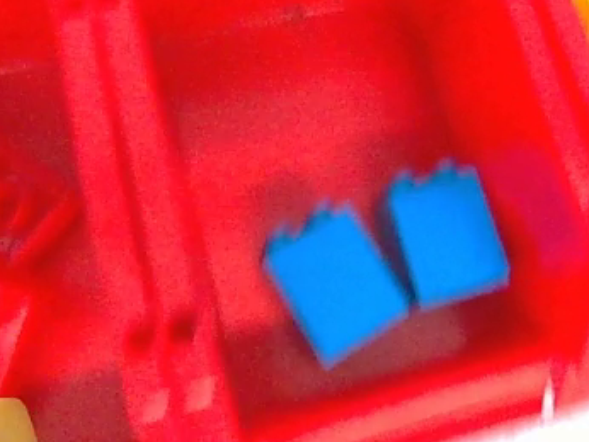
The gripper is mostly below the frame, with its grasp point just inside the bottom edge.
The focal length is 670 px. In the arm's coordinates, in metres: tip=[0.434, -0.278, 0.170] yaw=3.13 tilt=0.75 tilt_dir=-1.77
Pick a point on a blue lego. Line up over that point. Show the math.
Blue lego: pixel (334, 277)
Where the gripper would land: (298, 405)
Offset right in the picture ≈ 0.010 m
Offset up in the picture ≈ 0.038 m
Picture right, in the arm's axes = (cos(yaw), sin(yaw)) = (cos(3.13), sin(3.13)) = (-1.000, 0.012)
Picture up, in the arm's axes = (-sin(yaw), cos(yaw)) = (-0.012, -1.000)
Move = offset right × picture right + offset up × picture up = 0.010 × (-1.000, 0.012) + 0.038 × (-0.012, -1.000) = (-0.010, -0.038) m
Target = tip + move = (0.434, -0.278) + (-0.010, -0.038) = (0.424, -0.316) m
Distance to move = √((-0.010)² + (-0.038)²) = 0.039 m
Lined up before the move (within 0.02 m)? 0.039 ≥ 0.02, so no
